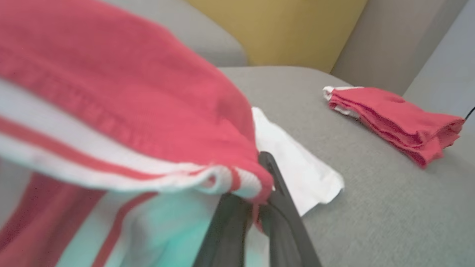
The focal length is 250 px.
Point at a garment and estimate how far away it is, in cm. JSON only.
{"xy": [417, 130], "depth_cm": 29.2}
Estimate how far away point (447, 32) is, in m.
0.783
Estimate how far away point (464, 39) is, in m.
0.758
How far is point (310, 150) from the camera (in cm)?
24.3
